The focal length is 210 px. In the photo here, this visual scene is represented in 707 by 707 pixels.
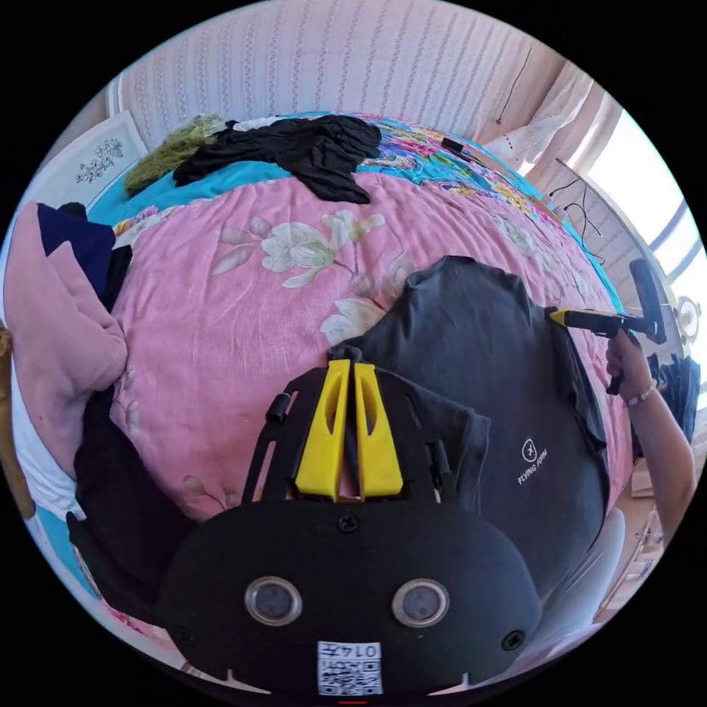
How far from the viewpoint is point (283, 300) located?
18.1 centimetres

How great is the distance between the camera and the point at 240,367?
0.15 m

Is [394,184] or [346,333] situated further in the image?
[394,184]

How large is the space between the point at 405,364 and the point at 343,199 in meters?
0.25

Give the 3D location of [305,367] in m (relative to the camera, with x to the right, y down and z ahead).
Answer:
(-0.041, 0.005, 0.167)

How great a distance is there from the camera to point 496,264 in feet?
0.81

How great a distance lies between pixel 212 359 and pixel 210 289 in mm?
79

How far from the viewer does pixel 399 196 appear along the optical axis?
0.27 metres

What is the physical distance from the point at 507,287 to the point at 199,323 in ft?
1.19

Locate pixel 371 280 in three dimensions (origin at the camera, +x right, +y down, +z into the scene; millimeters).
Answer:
(16, -84, 206)

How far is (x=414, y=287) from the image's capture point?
0.19 meters

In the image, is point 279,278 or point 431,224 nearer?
point 279,278

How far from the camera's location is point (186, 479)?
117 millimetres

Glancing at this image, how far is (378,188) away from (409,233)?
12.7cm

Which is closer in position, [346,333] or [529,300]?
[346,333]

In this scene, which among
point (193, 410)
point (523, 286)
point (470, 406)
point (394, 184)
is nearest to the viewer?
point (193, 410)

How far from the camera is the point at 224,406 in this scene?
0.470 ft

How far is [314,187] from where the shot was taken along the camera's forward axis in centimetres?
25.4

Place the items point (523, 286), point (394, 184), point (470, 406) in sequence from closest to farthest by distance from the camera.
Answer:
1. point (470, 406)
2. point (523, 286)
3. point (394, 184)

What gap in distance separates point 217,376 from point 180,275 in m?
0.14

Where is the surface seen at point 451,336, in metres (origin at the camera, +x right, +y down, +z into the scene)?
(0.095, -0.024, 0.194)

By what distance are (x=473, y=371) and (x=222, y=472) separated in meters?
0.24

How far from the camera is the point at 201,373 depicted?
5.81 inches
